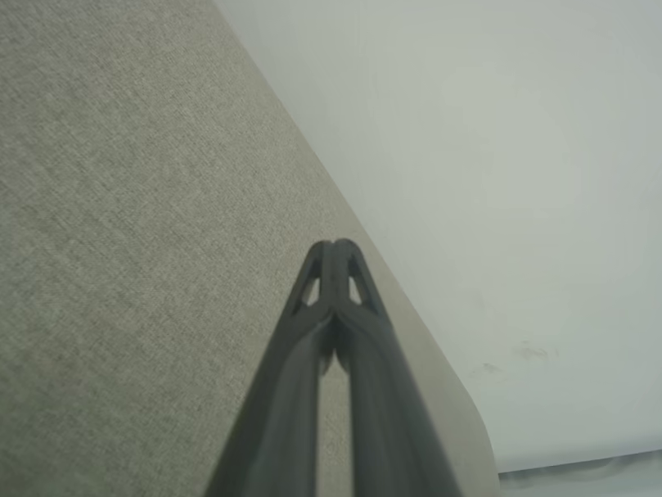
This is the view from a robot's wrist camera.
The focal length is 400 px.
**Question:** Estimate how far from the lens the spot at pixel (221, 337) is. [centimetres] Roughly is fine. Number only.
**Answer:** 22

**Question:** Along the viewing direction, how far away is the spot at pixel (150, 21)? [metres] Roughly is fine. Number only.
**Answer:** 0.26

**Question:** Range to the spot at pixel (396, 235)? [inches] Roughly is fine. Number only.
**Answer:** 29

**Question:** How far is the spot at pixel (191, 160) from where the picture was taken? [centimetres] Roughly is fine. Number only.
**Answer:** 25

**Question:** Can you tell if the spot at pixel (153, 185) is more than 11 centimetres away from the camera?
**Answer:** yes

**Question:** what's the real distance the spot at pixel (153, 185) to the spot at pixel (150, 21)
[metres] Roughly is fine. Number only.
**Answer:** 0.13

